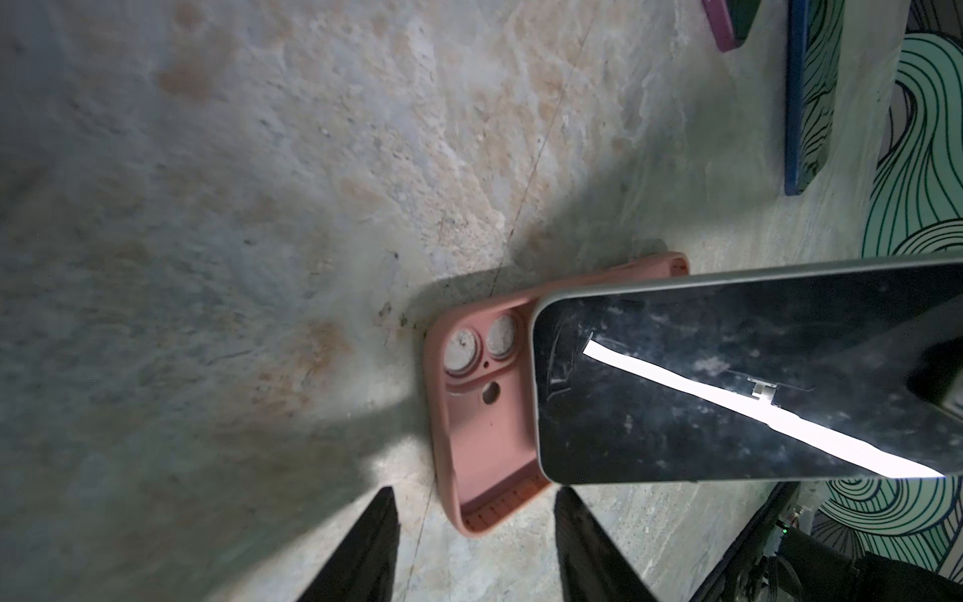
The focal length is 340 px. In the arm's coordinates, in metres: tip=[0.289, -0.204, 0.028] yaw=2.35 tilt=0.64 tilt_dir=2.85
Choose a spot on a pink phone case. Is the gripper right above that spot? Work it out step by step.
Pink phone case: pixel (483, 421)
Spot straight below the gripper: (442, 472)
Error right in the picture ≈ 0.020 m
Error up in the picture ≈ 0.009 m
Picture right, in the arm's axes = (cos(yaw), sin(yaw)) = (cos(2.35), sin(2.35)) = (-0.703, 0.711)
Picture up, in the arm's axes = (-sin(yaw), cos(yaw)) = (-0.711, -0.703)
Move = error right * picture right + error up * picture up = 0.020 * (-0.703, 0.711) + 0.009 * (-0.711, -0.703) = (-0.020, 0.008) m
New position = tip + move = (0.289, -0.204) + (-0.020, 0.008) = (0.269, -0.196) m
Distance to move = sqrt((-0.020)^2 + 0.008^2) = 0.022 m
Lined up (within 0.02 m)? 0.022 >= 0.02, so no
